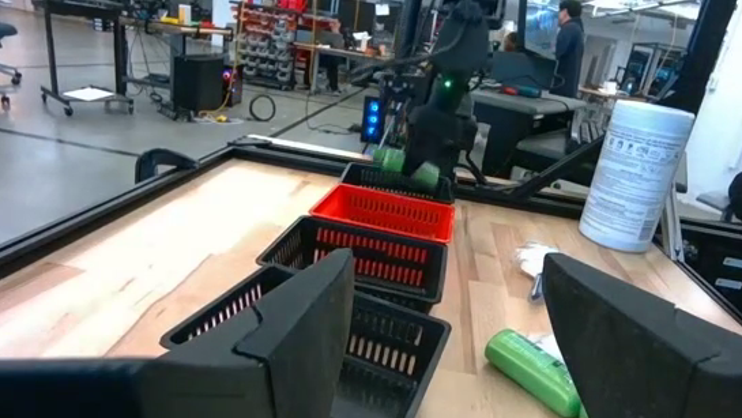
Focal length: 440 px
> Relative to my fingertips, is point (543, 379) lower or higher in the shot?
In the shot, point (543, 379) appears lower than the fingertips.
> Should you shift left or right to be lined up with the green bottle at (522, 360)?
Hmm, right.
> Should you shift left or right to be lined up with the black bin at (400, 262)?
Hmm, left.
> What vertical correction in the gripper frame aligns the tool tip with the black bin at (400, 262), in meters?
For the arm to point straight at the black bin at (400, 262), its up/down shift in gripper coordinates is 0.158 m down.
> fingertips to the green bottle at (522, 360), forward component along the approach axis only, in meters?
It's 0.167 m.
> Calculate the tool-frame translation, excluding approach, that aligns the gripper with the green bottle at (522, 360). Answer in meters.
Shift 0.073 m to the right and 0.172 m down.
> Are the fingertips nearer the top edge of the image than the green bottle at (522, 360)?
Yes.
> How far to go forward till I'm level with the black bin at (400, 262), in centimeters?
That'd be 29.0 cm.
